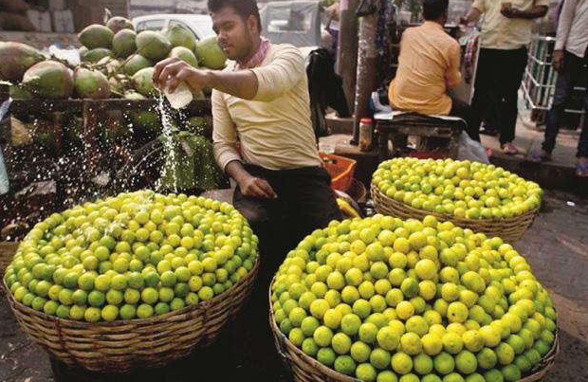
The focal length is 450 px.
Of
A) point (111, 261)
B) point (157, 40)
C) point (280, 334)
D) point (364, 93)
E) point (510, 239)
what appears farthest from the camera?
point (364, 93)

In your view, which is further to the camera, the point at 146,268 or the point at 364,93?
the point at 364,93

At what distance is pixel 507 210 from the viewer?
2.77 meters

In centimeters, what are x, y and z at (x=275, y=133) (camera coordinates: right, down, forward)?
(-12, -38, 302)

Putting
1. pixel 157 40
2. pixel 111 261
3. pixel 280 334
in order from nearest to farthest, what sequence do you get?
pixel 280 334
pixel 111 261
pixel 157 40

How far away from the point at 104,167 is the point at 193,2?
22.5 m

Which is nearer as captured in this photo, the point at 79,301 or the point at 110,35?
the point at 79,301

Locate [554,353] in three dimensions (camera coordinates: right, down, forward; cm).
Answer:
(94, 59, 163)

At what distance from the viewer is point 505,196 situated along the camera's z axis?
2998 mm

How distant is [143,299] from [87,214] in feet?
2.67

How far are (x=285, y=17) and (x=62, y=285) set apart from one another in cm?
1372

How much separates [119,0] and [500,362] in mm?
7050

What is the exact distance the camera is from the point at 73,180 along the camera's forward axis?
3.32 meters

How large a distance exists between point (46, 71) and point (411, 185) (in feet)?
8.50

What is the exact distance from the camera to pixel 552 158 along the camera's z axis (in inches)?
221

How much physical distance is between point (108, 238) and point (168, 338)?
0.55m

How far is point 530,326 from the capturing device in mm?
1649

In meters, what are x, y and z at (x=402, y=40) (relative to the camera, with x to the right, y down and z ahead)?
(1.20, -1.67, 5.04)

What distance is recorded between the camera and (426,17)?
4.83 metres

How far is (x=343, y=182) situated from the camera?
434cm

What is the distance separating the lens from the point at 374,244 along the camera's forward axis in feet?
6.13

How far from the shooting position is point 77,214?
2.44 meters

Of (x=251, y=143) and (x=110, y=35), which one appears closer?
(x=251, y=143)
